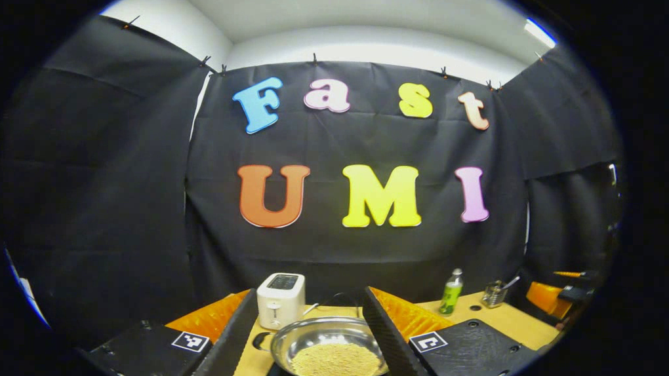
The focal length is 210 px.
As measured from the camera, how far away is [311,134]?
0.962m

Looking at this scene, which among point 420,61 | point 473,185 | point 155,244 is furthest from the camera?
point 420,61

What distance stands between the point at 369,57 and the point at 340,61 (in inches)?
12.47

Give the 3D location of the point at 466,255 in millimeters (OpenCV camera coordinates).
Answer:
(635, 348, 808)

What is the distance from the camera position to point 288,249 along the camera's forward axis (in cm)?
82.8

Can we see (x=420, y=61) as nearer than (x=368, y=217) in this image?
No

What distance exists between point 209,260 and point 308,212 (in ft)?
1.762

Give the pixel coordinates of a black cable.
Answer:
[357,308]

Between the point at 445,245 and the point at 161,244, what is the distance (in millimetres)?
1262

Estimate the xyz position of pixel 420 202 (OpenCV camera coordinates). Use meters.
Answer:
(0.387, 0.070, 0.889)

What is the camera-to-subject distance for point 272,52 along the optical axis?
1639 mm

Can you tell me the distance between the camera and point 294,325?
1.209 feet

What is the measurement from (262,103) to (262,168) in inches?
17.42

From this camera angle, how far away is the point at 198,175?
88.1 centimetres

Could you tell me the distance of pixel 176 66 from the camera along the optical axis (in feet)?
2.571

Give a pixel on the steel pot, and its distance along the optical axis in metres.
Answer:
(328, 351), 0.351 metres

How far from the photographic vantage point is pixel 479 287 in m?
0.733

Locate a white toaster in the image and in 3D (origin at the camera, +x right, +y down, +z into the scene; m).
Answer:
(280, 300), at (-0.145, 0.355, 0.493)

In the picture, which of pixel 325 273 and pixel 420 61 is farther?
pixel 420 61

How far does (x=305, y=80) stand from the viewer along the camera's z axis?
1061mm
